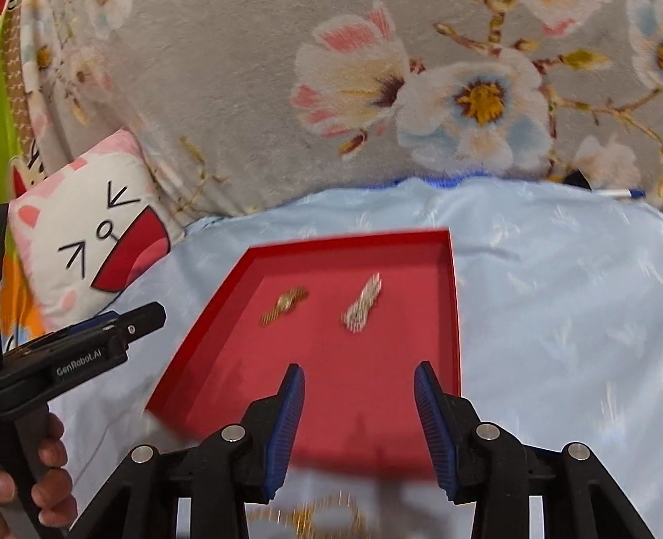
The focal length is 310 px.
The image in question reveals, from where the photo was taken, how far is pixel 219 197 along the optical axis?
585 mm

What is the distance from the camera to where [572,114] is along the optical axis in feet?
0.97

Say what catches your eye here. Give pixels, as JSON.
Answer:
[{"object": "red tray", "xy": [451, 309]}, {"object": "blurred gold chains", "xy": [302, 528]}]

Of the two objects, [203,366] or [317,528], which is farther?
[203,366]

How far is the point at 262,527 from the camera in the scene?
16.1 cm

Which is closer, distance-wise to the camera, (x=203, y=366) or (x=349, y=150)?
(x=203, y=366)

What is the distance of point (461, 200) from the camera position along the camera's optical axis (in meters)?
0.36

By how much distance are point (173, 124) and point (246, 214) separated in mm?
231

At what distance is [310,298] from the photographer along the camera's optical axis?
35.1cm

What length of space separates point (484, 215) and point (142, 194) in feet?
1.94

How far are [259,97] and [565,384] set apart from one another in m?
0.51

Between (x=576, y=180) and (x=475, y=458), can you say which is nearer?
(x=475, y=458)

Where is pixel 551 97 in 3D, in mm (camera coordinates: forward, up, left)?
(294, 234, -277)

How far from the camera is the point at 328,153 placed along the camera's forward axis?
1.544 ft

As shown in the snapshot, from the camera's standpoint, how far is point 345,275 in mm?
367

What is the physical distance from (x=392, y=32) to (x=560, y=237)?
31.7 cm

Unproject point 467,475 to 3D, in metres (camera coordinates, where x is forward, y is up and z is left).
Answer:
(0.058, -0.049, -0.032)

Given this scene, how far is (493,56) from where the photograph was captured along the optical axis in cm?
28.5
